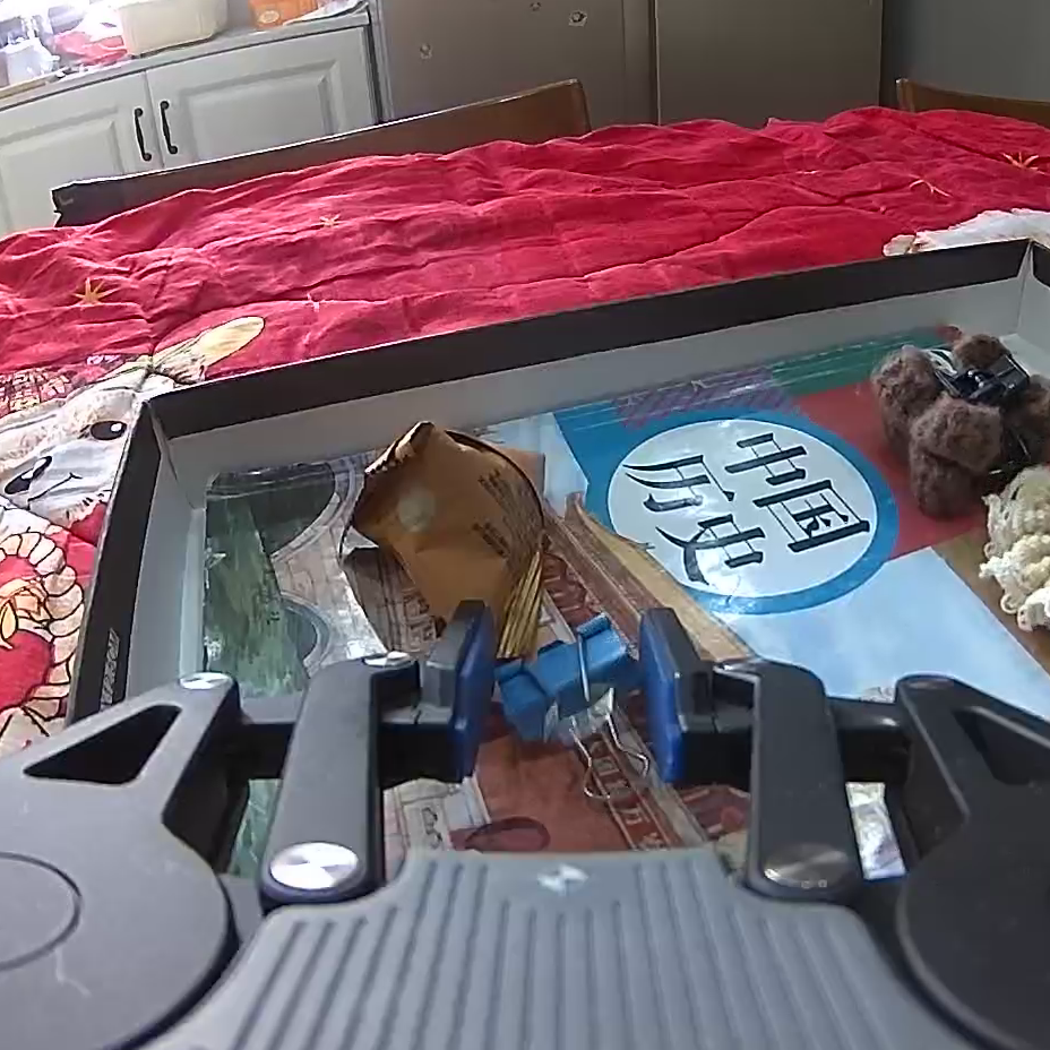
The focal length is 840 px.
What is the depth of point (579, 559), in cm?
20.4
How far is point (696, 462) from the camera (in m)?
0.235
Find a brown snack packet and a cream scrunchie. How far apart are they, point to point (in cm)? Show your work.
Brown snack packet: at (445, 500), depth ≈ 17.1 cm
Cream scrunchie: at (1041, 510), depth ≈ 18.2 cm
Difference across the image ≈ 14.1 cm
Depth difference = 18.2 - 17.1 = 1.1 cm
Total distance = √(difference across the image² + depth difference²) = √(14.1² + 1.1²) = 14.1 cm
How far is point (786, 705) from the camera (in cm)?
9.2
